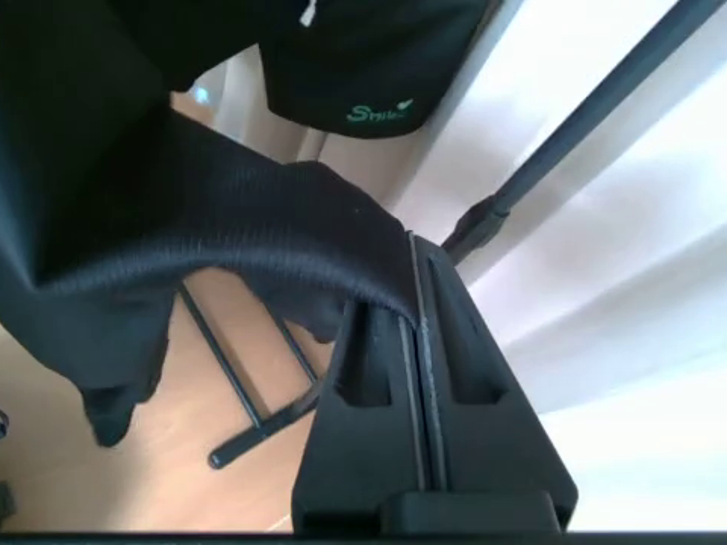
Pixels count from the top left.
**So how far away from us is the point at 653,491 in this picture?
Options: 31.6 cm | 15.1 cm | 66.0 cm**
66.0 cm

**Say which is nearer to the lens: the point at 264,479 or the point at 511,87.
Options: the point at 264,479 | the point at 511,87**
the point at 511,87

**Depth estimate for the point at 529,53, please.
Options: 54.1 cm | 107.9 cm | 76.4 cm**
54.1 cm

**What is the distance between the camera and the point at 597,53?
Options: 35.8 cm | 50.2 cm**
50.2 cm

